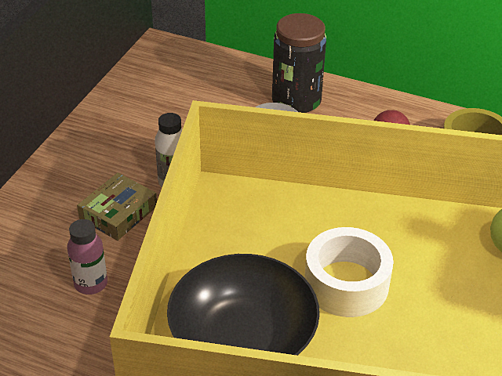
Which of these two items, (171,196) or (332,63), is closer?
(171,196)

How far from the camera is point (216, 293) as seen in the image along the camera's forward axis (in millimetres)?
1106

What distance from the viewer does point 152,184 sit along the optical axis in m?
1.270

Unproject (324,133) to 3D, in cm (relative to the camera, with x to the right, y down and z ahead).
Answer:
(9.7, -7.2, 120.3)

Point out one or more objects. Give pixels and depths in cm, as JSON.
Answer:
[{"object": "bowl", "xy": [245, 305], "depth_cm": 110.4}, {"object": "box", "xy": [118, 205], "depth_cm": 119.9}]

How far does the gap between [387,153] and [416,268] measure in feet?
0.523

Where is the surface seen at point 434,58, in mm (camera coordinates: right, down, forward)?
(339, -239, 1677)

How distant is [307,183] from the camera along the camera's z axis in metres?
1.268

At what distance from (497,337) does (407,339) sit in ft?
0.353

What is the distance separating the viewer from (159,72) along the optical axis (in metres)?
1.463

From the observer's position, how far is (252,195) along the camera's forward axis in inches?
49.27

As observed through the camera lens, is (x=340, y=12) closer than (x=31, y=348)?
No

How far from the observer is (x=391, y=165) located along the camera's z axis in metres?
1.221

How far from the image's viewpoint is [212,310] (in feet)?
3.595

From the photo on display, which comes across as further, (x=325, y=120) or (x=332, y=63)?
(x=332, y=63)

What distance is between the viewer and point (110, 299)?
1.117 m

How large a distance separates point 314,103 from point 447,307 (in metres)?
0.411

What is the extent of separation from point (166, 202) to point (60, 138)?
332 mm
